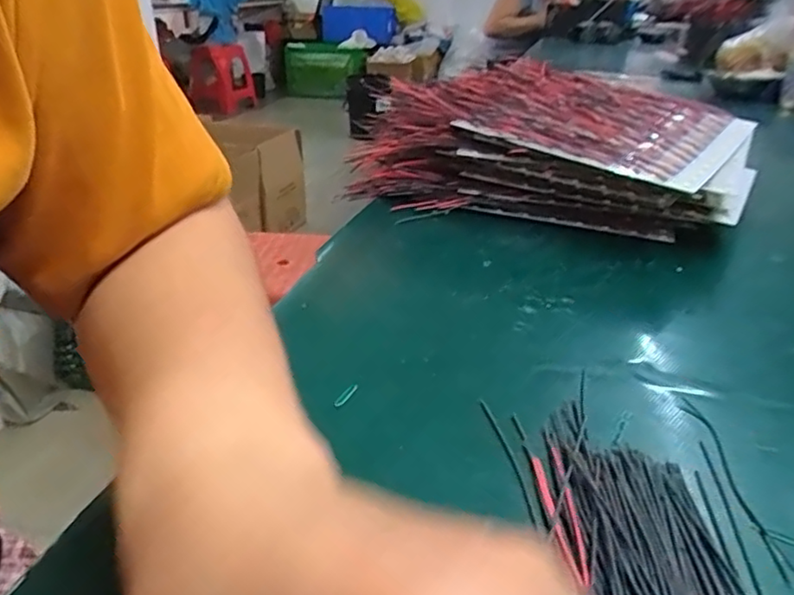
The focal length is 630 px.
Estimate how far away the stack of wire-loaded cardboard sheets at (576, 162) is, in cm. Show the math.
Edge pixels: (370, 127), (754, 172)
Real size: about 38.2 cm
Size in the image = sqrt((754 - 370)^2 + (172 - 127)^2) = 387 px
Distance from the camera = focal length * real size / size in the image = 630 * 38.2 / 387 = 62.2 cm
